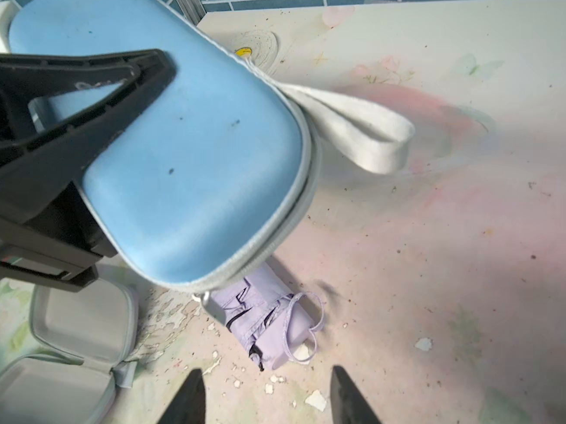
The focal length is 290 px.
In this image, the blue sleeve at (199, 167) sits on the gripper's left.
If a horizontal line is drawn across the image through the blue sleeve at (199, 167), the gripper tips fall below it.
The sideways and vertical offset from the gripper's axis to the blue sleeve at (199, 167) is 0.022 meters to the left and 0.054 meters up.
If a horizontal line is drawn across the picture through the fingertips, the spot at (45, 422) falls below it.
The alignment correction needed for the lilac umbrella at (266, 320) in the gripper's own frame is 0.005 meters to the right and 0.105 meters down.
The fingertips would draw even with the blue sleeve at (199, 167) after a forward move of 0.036 meters.
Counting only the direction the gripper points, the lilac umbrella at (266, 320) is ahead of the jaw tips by 0.126 meters.
